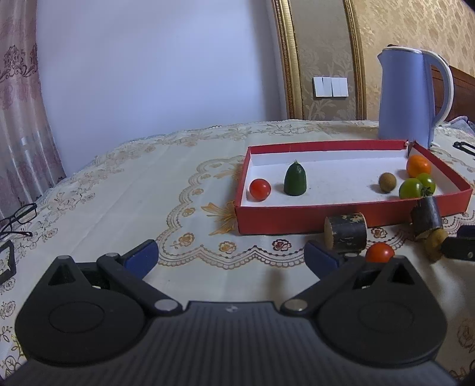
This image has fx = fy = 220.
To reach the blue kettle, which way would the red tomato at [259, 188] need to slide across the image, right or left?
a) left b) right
b)
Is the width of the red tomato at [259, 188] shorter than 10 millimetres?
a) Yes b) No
b)
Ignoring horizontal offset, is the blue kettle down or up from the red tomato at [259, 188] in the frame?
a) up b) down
a)
